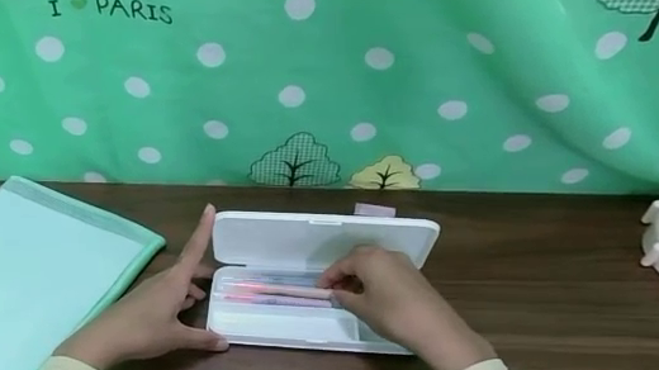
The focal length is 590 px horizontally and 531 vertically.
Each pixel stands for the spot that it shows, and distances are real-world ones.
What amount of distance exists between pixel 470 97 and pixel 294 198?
0.217 m

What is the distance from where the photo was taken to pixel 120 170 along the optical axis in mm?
678

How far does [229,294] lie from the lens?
56.5 cm

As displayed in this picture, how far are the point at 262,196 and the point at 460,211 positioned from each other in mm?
231

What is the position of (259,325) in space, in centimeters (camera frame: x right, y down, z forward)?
(-6.4, 14.6, 54.6)

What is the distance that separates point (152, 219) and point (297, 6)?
295 mm

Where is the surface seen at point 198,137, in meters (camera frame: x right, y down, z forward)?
(-0.143, -0.059, 0.643)

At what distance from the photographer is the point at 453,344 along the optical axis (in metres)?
0.446

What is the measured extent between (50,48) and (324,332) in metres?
0.395

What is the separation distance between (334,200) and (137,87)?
264mm

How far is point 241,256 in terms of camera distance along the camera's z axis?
586mm

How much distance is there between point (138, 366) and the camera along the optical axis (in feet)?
1.703

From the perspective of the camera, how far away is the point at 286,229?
573 mm

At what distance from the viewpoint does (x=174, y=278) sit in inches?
19.41

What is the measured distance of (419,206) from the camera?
0.738 m

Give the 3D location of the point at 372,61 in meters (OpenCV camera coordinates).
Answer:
(0.038, -0.127, 0.585)

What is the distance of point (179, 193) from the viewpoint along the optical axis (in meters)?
0.700
